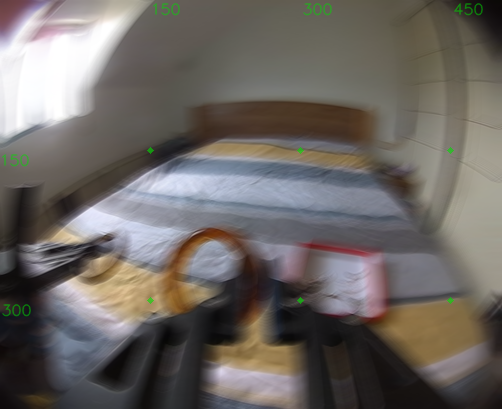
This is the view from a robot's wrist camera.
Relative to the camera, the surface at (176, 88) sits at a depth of 1.8 metres.
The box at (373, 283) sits 0.4 metres from the camera.
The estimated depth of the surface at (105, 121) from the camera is 1.2 metres.
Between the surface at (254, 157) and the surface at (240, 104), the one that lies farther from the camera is the surface at (240, 104).
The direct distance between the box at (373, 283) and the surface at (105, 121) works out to 2.1 metres.
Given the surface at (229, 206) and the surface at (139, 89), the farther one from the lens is the surface at (139, 89).
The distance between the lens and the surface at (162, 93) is 1.8 metres.
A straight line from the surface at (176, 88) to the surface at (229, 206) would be 1.9 metres long.
